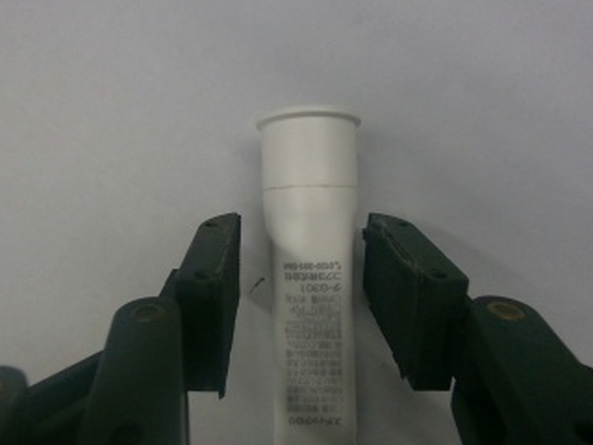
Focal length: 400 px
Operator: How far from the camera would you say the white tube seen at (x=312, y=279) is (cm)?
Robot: 9.7 centimeters
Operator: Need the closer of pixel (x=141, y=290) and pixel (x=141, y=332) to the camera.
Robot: Pixel (x=141, y=332)
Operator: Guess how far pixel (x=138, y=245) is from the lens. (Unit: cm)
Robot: 11.8 centimeters
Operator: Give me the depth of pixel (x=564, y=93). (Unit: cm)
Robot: 11.4 centimeters
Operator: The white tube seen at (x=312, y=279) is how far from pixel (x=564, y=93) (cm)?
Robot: 8.6 centimeters
